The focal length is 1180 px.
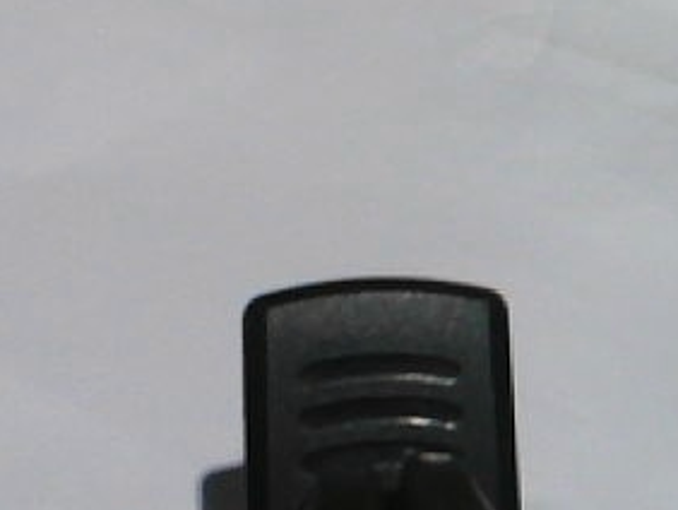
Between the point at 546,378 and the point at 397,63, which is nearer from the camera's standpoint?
the point at 546,378

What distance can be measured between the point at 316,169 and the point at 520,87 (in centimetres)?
5.4

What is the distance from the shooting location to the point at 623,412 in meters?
0.234

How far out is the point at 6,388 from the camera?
9.45 inches

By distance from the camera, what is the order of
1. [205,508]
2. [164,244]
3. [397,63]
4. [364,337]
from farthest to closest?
[397,63], [164,244], [205,508], [364,337]

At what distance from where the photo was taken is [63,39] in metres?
0.287

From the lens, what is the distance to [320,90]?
278 millimetres

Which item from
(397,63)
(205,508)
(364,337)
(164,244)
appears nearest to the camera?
(364,337)

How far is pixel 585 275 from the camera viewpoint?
0.250m

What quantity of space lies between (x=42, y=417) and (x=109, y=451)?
16 millimetres

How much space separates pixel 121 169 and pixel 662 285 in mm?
122

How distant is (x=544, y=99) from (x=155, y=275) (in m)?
0.099

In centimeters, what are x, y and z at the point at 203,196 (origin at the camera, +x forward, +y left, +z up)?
(26.2, 3.0, 1.3)

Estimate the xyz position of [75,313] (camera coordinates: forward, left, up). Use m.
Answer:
(0.248, 0.055, -0.012)

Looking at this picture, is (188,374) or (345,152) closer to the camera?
(188,374)

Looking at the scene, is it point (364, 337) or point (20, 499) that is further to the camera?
point (20, 499)

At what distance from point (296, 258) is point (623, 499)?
8.4 cm

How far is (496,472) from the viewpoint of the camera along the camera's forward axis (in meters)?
0.148

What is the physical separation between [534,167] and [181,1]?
0.098 metres

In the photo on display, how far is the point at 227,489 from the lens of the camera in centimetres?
23.0

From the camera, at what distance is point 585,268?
0.823ft

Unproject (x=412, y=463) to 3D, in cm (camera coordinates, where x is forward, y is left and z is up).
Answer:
(11.6, -0.7, -2.1)

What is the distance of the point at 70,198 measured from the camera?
26.3 cm
